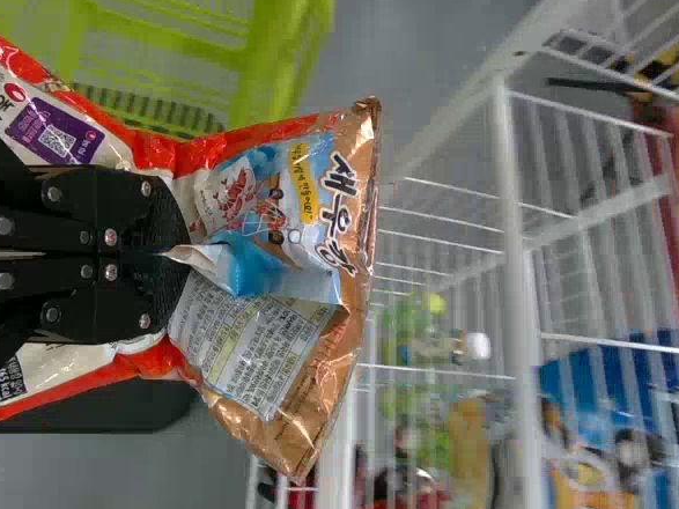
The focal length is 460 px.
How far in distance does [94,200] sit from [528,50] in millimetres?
261

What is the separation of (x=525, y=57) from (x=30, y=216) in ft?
0.92

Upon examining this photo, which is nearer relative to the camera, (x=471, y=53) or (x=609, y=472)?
(x=609, y=472)

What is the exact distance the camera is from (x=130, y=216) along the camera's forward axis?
13.5cm

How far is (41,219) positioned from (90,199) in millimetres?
17

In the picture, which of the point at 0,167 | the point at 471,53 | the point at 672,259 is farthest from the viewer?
the point at 471,53

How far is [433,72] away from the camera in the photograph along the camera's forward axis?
148.9 cm

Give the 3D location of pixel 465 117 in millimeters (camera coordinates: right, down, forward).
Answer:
(95, -104, 342)

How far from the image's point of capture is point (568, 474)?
1.257 feet

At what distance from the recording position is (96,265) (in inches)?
4.93

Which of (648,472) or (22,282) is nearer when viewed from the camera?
(22,282)

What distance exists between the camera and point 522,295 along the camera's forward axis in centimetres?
24.5

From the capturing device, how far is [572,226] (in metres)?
0.54

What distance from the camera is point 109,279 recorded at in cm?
12.8

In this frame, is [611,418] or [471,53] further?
[471,53]

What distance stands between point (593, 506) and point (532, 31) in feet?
1.19

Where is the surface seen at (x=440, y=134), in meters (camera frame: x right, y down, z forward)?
(0.083, -0.099, 0.373)

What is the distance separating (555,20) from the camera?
9.93 inches

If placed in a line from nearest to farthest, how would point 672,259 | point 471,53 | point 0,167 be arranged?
point 0,167 → point 672,259 → point 471,53

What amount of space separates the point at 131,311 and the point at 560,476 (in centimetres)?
39.5

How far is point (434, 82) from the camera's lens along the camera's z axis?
1.48 m

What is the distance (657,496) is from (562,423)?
81 mm

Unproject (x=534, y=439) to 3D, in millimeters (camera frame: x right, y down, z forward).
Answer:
(99, 94, 229)
